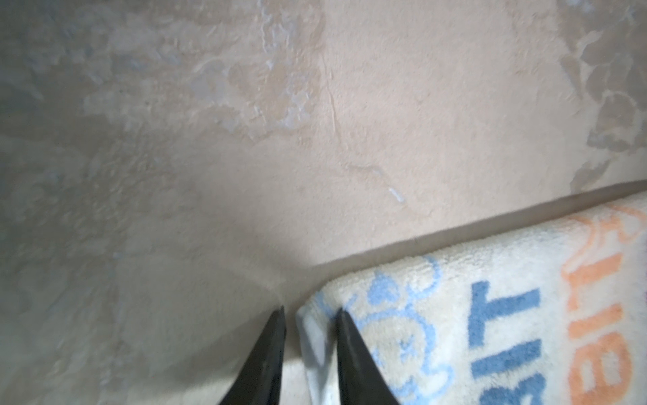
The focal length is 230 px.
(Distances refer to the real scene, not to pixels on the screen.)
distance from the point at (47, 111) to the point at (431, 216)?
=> Measured point to point, the point at (47, 111) and the point at (431, 216) are 6.1 inches apart.
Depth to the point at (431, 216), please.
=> The point at (431, 216) has a depth from the camera of 4.3 inches.
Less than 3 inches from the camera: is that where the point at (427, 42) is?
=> no
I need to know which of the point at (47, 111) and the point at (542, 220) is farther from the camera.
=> When the point at (47, 111) and the point at (542, 220) are compared by camera distance, the farther is the point at (542, 220).
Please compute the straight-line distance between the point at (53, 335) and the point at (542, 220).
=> The direct distance between the point at (53, 335) and the point at (542, 220) works out to 8.9 inches.
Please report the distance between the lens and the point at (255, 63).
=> From the look of it, the point at (255, 63) is 3.5 inches from the camera.
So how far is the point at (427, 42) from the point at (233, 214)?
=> As the crow flies, the point at (427, 42) to the point at (233, 214) is 4.4 inches.
